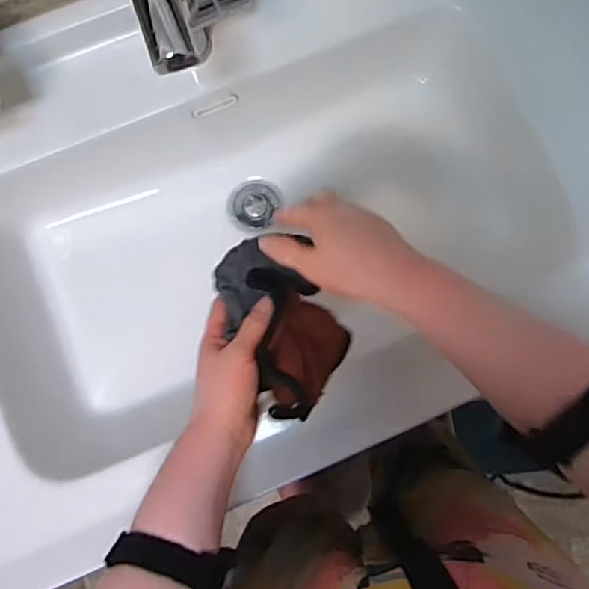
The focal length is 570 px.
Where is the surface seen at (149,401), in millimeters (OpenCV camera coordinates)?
(-178, 125, 731)

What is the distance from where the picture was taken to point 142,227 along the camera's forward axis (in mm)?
734

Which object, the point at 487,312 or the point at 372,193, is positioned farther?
the point at 372,193

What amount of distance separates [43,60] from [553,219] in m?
0.593

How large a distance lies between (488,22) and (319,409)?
46.0 cm

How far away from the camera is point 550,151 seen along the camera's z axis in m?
0.608

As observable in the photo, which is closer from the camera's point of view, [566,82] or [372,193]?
[566,82]

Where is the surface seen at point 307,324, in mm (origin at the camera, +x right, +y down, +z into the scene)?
(13, 22, 496)

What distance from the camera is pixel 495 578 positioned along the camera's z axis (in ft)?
1.553

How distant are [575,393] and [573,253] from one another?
319 millimetres

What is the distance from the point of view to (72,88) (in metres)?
0.634

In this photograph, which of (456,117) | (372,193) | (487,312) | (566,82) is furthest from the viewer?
(372,193)

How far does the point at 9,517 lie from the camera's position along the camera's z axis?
592 millimetres

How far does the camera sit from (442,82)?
2.148 ft

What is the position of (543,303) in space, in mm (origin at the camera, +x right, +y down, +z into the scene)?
(291, 6, 651)

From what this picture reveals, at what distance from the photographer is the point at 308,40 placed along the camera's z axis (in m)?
0.638

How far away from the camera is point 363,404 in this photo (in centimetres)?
56.0

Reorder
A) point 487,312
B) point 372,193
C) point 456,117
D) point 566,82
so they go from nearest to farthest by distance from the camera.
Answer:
point 487,312 → point 566,82 → point 456,117 → point 372,193

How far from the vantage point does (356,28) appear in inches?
25.19

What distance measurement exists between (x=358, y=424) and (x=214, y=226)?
1.129 feet

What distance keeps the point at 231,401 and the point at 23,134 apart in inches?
15.71

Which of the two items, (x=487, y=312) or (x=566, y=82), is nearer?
(x=487, y=312)

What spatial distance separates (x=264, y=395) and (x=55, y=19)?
1.509ft
